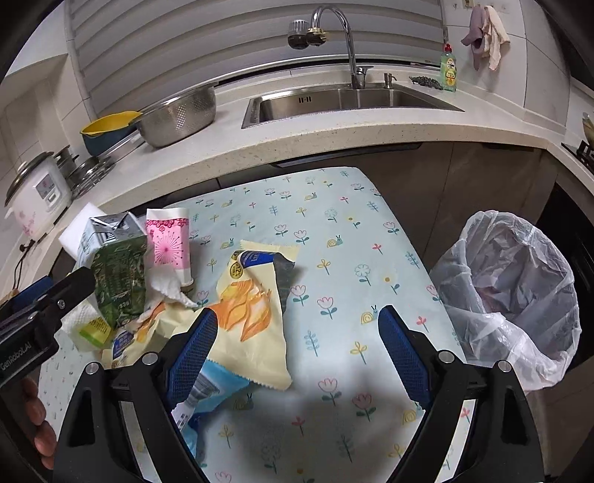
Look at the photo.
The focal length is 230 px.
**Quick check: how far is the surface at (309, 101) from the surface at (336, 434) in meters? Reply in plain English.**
Roughly 0.887 m in a straight line.

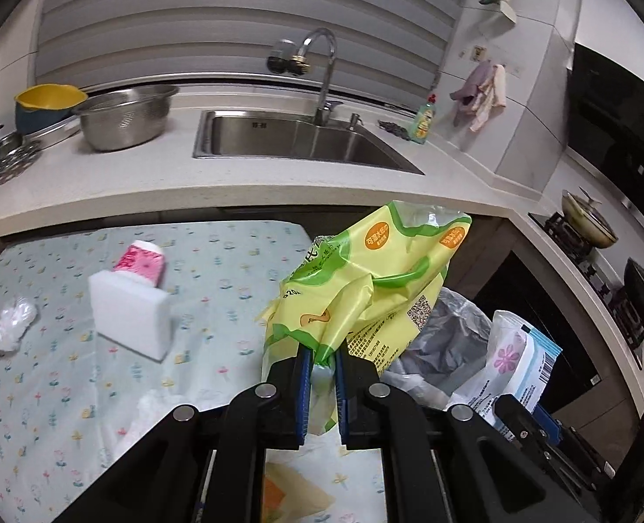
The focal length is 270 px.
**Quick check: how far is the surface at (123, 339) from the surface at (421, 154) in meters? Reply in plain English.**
Roughly 0.953 m in a straight line.

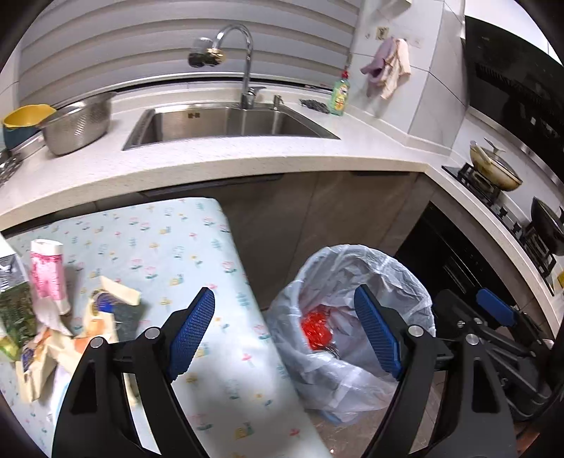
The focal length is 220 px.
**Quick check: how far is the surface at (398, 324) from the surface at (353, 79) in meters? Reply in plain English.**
Roughly 1.188 m in a straight line.

